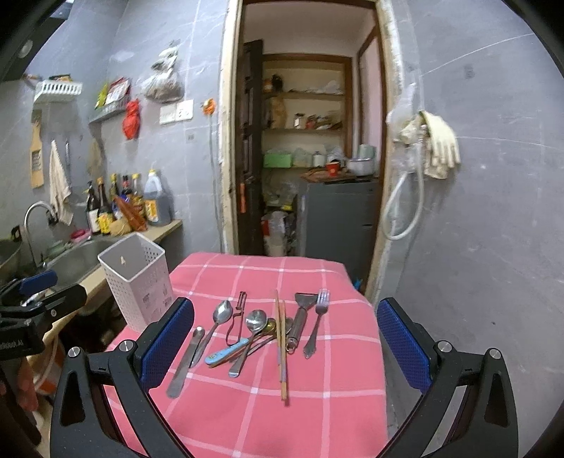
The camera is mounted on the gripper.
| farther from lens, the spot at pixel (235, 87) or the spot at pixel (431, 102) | The spot at pixel (235, 87). |
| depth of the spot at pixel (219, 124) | 0.781 m. |
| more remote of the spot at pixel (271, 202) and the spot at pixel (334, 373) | The spot at pixel (271, 202). |
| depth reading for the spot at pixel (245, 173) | 1.641 m. |
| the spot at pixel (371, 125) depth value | 1.437 m. |
